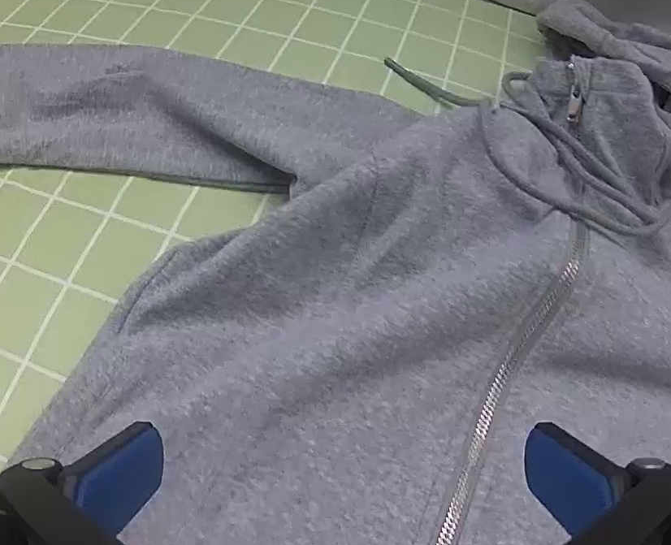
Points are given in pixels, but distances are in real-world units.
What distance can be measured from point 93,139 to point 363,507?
250 millimetres

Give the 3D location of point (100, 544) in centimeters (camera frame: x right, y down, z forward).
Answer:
(-3.1, 3.5, 6.9)

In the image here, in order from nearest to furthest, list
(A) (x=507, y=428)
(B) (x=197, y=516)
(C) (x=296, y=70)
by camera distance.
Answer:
(B) (x=197, y=516)
(A) (x=507, y=428)
(C) (x=296, y=70)

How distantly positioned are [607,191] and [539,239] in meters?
0.070

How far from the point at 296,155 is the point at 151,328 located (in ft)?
0.378

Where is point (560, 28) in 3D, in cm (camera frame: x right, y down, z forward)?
(16.7, -18.2, 39.9)

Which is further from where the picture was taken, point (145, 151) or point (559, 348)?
point (145, 151)

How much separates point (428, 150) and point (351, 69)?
0.130m

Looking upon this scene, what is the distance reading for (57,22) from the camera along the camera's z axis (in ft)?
1.312

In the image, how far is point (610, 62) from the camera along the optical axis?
327mm

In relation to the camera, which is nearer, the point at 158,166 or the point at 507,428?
the point at 507,428

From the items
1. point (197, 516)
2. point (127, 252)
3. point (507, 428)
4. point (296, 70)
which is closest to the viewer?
point (197, 516)

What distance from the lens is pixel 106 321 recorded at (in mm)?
270

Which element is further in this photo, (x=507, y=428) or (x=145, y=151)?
(x=145, y=151)

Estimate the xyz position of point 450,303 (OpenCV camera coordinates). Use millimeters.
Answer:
(52, 14, 271)

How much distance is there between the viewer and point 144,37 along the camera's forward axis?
394 mm

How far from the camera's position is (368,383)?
26.0cm

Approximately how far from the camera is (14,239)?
0.967 ft

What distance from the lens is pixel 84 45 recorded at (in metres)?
0.379

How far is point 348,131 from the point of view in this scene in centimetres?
35.6

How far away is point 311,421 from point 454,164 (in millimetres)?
147

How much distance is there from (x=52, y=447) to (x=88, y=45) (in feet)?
0.929

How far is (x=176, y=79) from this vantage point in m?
0.364
